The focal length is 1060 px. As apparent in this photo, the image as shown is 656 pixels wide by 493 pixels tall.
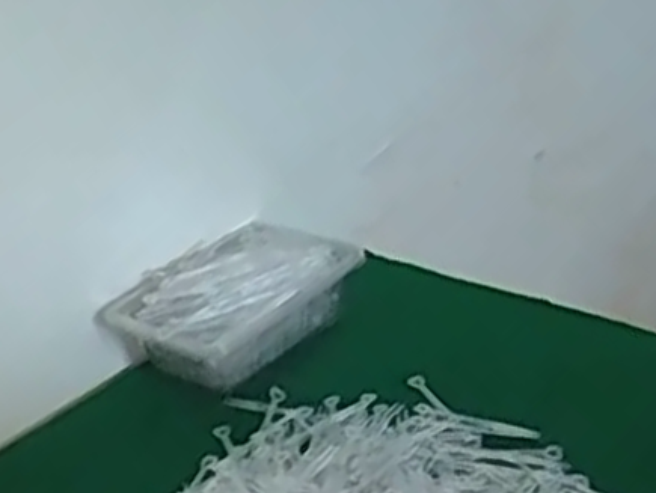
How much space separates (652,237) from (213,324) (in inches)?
34.72

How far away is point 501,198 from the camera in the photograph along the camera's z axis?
1194mm

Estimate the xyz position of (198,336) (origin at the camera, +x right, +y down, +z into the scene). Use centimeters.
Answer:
(-9.0, 6.2, 74.3)

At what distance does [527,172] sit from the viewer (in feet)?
3.97

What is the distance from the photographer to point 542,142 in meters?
1.18

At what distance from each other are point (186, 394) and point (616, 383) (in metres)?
0.30

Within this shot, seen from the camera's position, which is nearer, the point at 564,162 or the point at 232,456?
the point at 232,456

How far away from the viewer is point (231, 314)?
775 mm

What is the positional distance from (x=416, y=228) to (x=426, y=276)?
0.967 ft

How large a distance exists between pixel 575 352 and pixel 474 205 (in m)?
0.43

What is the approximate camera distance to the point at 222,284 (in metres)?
0.79

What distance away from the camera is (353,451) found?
67.8cm

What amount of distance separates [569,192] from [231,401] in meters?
0.72

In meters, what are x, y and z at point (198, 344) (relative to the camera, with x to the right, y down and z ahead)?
(-0.090, 0.067, 0.743)

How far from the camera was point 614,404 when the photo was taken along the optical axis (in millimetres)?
720

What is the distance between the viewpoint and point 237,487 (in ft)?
2.16

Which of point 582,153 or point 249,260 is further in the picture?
point 582,153

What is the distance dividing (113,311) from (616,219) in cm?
83.6

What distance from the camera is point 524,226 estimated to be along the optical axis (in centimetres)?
125.0

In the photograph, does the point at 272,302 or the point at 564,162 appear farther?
the point at 564,162

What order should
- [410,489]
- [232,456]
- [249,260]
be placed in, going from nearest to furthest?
[410,489] < [232,456] < [249,260]

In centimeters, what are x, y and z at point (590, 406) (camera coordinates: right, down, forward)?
(17.8, 10.8, 72.8)

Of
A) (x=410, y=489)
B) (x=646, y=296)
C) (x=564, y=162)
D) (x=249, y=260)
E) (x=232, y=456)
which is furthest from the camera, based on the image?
(x=646, y=296)
